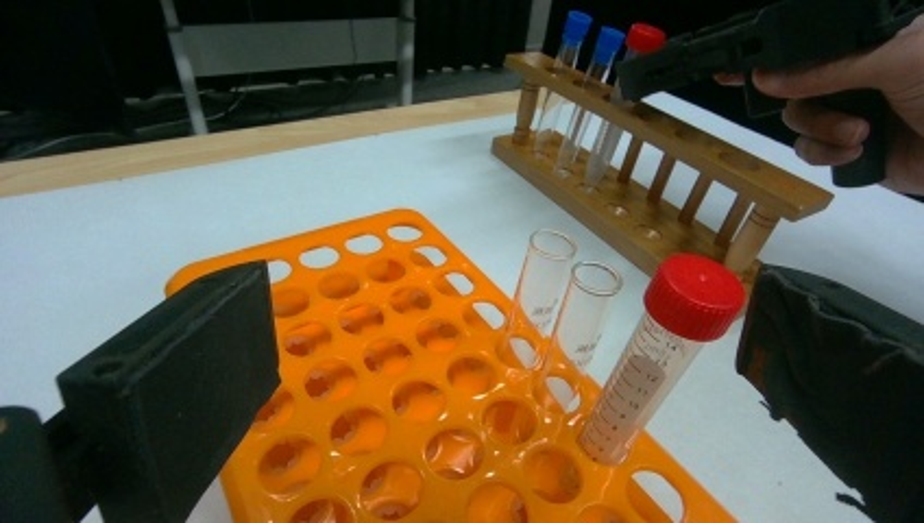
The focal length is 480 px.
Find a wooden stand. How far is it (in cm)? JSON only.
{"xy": [650, 229], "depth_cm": 32.8}
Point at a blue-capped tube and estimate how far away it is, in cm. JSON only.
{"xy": [578, 20], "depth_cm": 31.9}
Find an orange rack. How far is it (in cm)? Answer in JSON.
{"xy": [402, 432], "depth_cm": 15.3}
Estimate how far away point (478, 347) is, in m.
0.18
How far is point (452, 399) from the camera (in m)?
0.17
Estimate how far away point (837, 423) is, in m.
0.07
